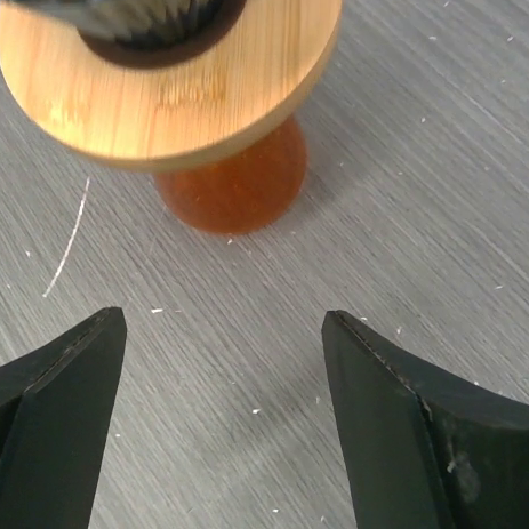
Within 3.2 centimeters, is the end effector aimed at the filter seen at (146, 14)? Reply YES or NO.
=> NO.
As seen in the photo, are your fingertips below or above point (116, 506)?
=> Above.
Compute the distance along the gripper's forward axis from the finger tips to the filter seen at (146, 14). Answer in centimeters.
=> 5
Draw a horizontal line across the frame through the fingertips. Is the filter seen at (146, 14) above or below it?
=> Above.
